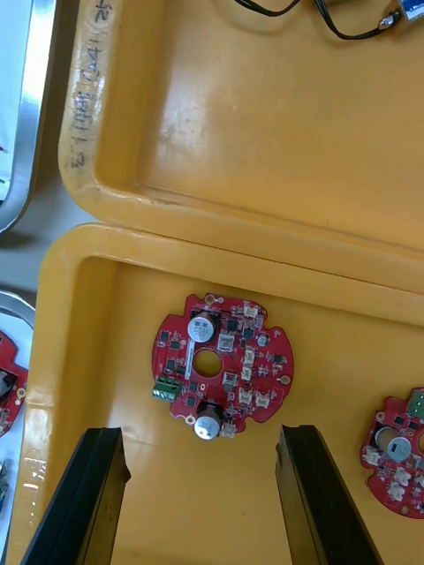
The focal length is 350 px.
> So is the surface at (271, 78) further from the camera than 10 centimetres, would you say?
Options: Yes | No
Yes
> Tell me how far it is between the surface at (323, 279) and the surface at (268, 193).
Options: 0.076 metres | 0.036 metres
0.076 metres
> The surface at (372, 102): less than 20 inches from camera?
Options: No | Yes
Yes
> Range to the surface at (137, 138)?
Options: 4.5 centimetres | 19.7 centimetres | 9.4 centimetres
19.7 centimetres
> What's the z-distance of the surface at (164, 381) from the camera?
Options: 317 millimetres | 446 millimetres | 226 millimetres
226 millimetres
